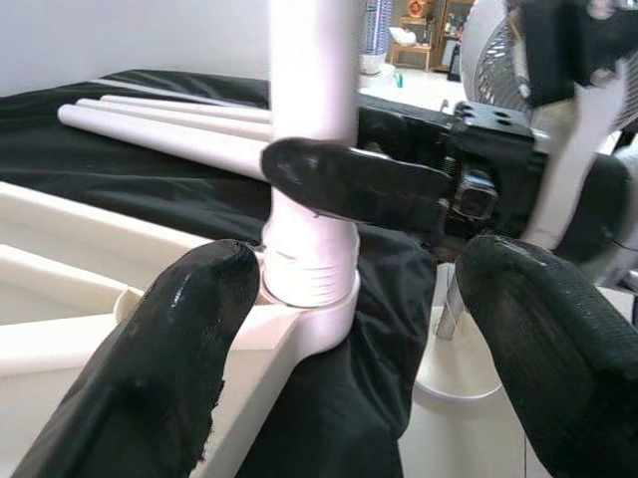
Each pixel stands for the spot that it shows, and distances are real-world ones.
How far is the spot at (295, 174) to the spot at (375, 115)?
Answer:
4.5 centimeters
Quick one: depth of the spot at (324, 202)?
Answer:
14.2 centimeters
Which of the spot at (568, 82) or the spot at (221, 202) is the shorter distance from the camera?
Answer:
the spot at (568, 82)
